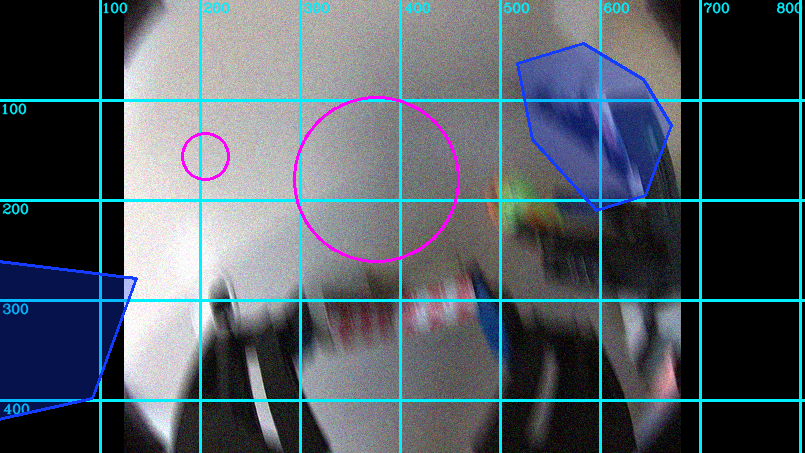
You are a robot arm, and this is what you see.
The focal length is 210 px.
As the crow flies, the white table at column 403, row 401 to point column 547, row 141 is 38.4 centimeters.
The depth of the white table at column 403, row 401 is 10.1 centimeters.
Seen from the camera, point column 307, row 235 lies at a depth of 16.7 centimeters.
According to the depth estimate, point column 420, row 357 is 11.9 centimeters from the camera.
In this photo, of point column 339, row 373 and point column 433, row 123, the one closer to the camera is point column 339, row 373.
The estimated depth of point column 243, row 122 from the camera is 9.6 centimeters.
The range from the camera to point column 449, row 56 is 16.3 centimeters.
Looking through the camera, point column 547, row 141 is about 27.8 centimeters away.
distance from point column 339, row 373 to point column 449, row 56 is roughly 28.1 centimeters
